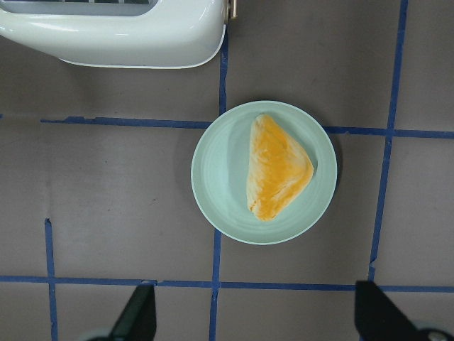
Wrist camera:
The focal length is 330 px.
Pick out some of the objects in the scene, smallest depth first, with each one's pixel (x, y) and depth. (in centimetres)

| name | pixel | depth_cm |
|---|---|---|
| white toaster | [116, 33] | 28.5 |
| golden pastry | [280, 168] | 42.2 |
| light green plate | [219, 165] | 46.2 |

